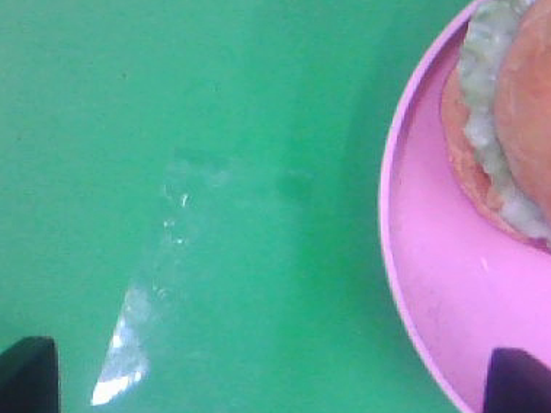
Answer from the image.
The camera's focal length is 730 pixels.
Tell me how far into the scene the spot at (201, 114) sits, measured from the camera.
0.277 m

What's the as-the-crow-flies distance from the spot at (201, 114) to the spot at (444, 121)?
0.090 m

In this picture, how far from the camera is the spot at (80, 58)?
0.276 m

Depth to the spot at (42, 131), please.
0.274 m

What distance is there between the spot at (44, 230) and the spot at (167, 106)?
0.065 m

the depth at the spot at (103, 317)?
0.270 m

